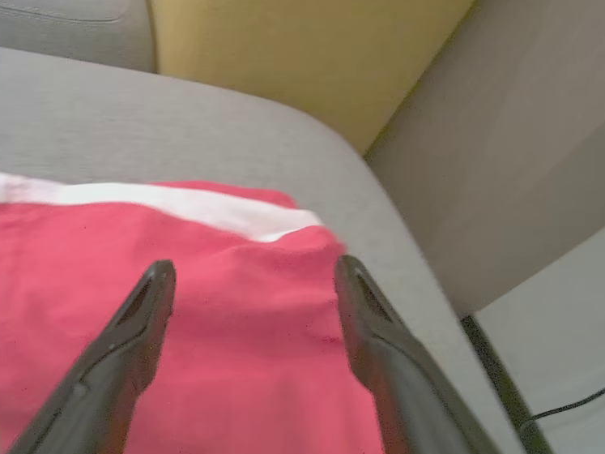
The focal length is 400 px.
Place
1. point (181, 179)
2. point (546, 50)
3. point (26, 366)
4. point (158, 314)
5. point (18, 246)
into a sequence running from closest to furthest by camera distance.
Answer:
1. point (158, 314)
2. point (26, 366)
3. point (18, 246)
4. point (181, 179)
5. point (546, 50)

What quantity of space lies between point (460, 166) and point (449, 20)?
0.162m

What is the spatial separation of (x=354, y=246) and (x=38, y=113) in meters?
0.210

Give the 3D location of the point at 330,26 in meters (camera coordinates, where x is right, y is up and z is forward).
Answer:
(0.026, 0.199, 0.409)

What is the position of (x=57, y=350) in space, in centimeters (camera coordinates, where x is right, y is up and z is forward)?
(-8.9, -4.5, 13.4)

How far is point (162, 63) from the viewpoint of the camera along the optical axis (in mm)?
456

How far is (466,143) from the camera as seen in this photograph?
19.70 inches

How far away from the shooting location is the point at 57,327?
0.454 ft

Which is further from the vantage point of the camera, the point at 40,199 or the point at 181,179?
the point at 181,179

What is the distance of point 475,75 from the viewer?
48.6cm

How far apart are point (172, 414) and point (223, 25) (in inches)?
14.72

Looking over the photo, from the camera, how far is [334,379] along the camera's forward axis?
7.22 inches

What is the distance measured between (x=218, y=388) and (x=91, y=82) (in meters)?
0.228

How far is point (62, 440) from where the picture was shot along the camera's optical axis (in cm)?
5.6

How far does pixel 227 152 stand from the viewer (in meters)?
0.271

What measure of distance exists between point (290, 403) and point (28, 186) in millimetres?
154

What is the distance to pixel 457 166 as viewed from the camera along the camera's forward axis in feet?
1.684

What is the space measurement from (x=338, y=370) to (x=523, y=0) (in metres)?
0.436

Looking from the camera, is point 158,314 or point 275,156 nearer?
point 158,314

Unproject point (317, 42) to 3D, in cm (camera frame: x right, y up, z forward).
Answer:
(1.4, 18.8, 41.9)

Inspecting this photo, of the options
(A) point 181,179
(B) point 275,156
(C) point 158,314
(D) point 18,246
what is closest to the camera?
(C) point 158,314

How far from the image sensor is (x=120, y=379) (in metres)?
0.070

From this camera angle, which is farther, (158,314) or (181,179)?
(181,179)
